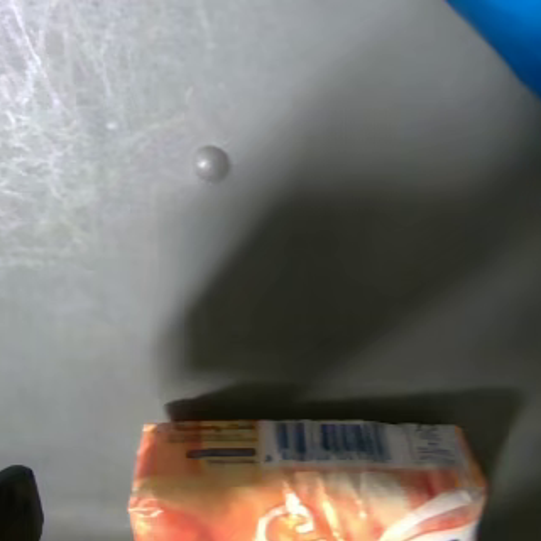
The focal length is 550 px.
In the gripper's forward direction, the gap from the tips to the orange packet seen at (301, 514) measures 1.0 centimetres.
